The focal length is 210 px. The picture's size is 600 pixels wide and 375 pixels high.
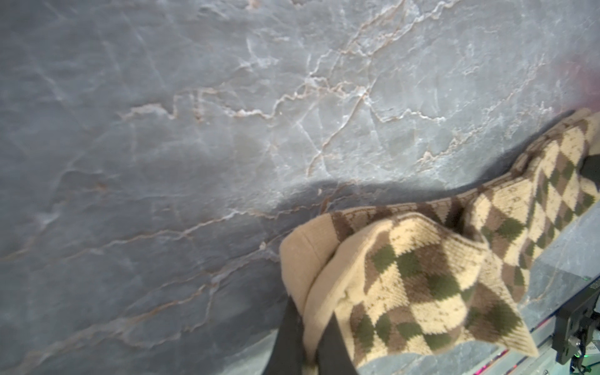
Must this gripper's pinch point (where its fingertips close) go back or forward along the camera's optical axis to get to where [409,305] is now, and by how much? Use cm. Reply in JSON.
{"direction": "forward", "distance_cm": 1.8}

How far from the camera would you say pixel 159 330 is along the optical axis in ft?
0.267

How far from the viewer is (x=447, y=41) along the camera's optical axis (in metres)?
0.115

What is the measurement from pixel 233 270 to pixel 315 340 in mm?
42

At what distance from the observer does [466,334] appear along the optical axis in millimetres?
137

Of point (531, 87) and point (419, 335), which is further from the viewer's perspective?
point (531, 87)

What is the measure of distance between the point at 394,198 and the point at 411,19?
0.279 feet

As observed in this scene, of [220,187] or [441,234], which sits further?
[441,234]

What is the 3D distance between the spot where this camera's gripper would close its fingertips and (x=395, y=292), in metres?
0.052

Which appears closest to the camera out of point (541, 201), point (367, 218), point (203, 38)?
point (203, 38)

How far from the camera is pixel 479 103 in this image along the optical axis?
0.133 m

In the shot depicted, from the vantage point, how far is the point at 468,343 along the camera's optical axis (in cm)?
17.1

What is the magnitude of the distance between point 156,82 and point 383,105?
0.096 m

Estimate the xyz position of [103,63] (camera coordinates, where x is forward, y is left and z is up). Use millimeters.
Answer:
(64, 61, 35)

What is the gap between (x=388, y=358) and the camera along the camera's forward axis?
0.445 feet

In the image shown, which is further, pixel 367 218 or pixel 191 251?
pixel 367 218

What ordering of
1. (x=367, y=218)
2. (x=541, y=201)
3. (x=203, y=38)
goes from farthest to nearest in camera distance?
(x=541, y=201), (x=367, y=218), (x=203, y=38)

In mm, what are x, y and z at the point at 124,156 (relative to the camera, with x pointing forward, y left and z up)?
(69, 59, 9)

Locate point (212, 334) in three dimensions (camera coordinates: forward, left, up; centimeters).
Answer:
(8.9, 3.8, -6.0)

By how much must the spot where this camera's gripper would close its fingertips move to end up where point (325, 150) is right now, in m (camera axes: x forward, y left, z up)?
(0.002, -0.011, 0.065)

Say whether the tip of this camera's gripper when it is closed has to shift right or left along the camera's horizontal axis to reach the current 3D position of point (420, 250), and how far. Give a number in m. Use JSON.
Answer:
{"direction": "right", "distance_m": 0.061}

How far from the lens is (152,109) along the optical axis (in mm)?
70

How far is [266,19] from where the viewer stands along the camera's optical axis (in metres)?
0.080

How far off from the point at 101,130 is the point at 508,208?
213 millimetres

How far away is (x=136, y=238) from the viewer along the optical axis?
0.074 m

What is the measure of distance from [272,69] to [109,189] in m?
0.069

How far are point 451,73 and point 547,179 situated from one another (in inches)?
4.43
